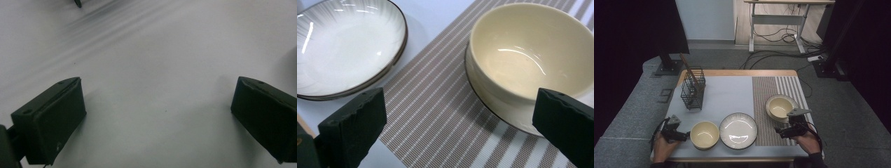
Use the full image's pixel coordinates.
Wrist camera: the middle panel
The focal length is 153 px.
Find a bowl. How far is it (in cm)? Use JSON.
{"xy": [528, 52], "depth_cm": 20.7}
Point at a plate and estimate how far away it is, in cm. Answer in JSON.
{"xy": [346, 45], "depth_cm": 23.6}
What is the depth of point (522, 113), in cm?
18.3
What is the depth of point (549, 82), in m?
0.187
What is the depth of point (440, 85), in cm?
21.1
